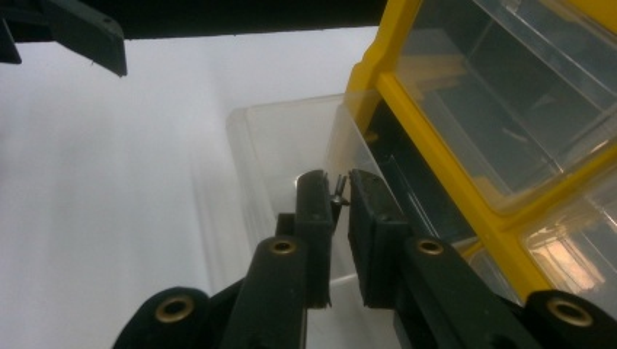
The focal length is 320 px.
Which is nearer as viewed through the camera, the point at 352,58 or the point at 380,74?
the point at 380,74

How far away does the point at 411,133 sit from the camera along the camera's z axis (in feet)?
0.64

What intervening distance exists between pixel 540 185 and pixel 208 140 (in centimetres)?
26.8

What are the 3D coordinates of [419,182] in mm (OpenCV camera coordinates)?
(91, 7, 257)

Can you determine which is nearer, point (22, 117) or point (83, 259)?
point (83, 259)

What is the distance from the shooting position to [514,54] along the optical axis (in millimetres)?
147

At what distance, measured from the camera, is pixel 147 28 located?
402mm

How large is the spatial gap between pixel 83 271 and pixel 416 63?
0.882 feet

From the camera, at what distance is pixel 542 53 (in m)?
0.11

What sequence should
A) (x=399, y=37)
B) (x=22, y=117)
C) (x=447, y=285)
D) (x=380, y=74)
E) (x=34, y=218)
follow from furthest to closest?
(x=22, y=117)
(x=34, y=218)
(x=380, y=74)
(x=399, y=37)
(x=447, y=285)

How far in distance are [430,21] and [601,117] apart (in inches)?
4.01

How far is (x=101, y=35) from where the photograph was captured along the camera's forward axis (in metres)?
0.15

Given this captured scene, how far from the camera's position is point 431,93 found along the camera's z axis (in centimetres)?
18.9

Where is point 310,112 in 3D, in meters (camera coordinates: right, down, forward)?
(0.002, -0.042, 0.217)

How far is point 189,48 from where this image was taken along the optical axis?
0.39m

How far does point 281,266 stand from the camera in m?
0.06

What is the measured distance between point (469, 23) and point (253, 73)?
0.875 ft
